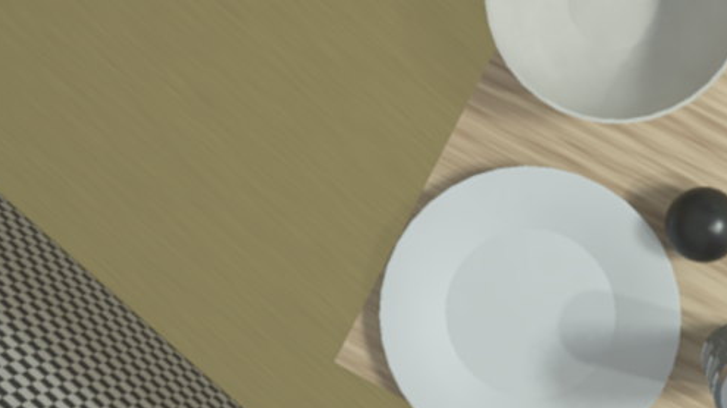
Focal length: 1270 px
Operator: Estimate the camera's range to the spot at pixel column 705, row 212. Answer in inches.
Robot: The camera depth at the spot at pixel column 705, row 212 is 35.1 inches.
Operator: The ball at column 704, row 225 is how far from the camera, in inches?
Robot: The camera sees the ball at column 704, row 225 at a depth of 35.0 inches.
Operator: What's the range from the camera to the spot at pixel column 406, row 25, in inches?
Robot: Looking through the camera, the spot at pixel column 406, row 25 is about 38.5 inches away.
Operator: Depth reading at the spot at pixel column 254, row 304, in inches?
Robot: The range from the camera to the spot at pixel column 254, row 304 is 40.1 inches.
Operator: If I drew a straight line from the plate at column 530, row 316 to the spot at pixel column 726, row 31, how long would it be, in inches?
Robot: The Euclidean distance from the plate at column 530, row 316 to the spot at pixel column 726, row 31 measures 10.3 inches.
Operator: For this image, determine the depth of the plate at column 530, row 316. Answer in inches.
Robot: Seen from the camera, the plate at column 530, row 316 lies at a depth of 38.3 inches.
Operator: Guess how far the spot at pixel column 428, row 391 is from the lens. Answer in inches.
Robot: The spot at pixel column 428, row 391 lies at roughly 38.7 inches from the camera.
